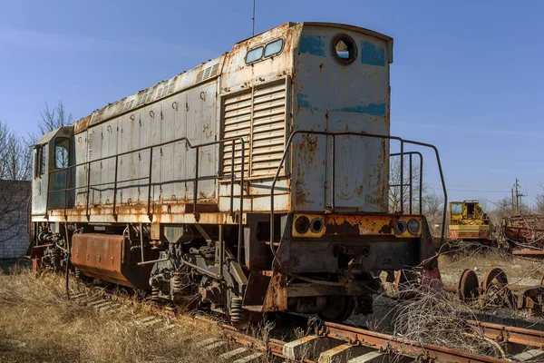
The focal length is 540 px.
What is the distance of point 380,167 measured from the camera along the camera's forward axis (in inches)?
290

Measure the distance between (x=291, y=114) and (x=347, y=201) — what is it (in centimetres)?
135

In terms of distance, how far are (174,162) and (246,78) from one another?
7.73 ft

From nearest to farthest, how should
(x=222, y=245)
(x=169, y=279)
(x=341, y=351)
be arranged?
(x=341, y=351)
(x=222, y=245)
(x=169, y=279)

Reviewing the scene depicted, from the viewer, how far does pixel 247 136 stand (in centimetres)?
738

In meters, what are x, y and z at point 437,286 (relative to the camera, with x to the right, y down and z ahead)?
(2.12, 1.34, 6.94)

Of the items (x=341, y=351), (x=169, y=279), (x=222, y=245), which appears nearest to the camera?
(x=341, y=351)

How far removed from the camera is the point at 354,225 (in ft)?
21.7

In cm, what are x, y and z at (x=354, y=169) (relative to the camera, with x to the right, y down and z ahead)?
(108, -16, 712)

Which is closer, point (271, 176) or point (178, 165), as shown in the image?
point (271, 176)

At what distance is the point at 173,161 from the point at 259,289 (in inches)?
140

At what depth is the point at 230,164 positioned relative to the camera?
763 centimetres

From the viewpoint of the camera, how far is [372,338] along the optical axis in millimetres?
5758

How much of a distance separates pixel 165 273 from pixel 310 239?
9.07 feet

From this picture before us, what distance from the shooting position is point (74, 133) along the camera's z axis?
44.8 feet

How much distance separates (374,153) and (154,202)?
411 cm

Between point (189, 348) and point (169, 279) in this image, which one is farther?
point (169, 279)

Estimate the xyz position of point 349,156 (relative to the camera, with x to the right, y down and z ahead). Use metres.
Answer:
(1.02, -0.33, 7.11)

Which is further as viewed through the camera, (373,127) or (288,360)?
(373,127)

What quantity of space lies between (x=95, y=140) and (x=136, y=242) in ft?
13.8

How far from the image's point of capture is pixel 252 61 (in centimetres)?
749

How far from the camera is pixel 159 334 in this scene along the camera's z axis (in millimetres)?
7109

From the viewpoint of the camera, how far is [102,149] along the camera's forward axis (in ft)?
39.1
